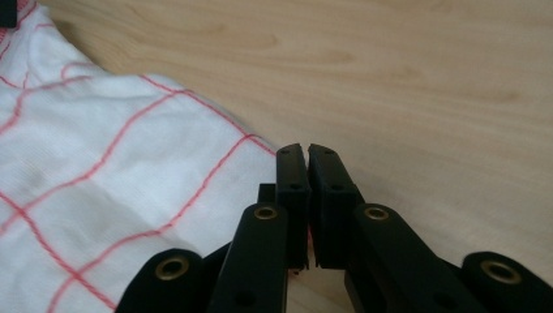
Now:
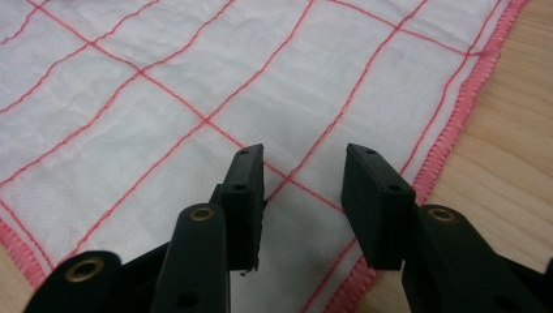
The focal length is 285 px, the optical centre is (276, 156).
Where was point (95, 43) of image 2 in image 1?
out of view
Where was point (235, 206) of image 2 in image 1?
on the gripper
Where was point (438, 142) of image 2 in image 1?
hidden
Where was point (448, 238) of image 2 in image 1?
on the gripper
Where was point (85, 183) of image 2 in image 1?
out of view
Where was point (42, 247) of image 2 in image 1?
out of view
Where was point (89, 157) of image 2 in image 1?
out of view
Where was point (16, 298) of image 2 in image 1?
out of view
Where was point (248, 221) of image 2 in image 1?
on the gripper
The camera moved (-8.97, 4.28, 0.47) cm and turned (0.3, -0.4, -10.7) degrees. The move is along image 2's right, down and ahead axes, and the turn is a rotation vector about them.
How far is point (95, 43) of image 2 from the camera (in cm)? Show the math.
Match in image 1: out of view, so can't triangulate
Depth ≈ 16.7 cm
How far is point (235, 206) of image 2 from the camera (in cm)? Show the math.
Match in image 1: it moves with the camera, so can't triangulate
Depth ≈ 6.9 cm
